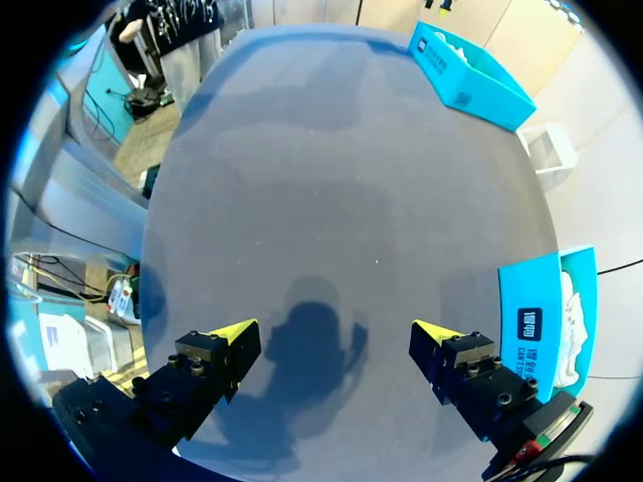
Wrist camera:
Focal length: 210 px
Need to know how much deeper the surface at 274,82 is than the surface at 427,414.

roughly 4.8 in

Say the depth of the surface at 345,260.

roughly 11.3 in

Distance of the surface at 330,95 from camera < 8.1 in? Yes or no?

no

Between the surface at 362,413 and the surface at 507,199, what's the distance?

roughly 19.8 in

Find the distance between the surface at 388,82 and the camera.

roughly 15.4 in

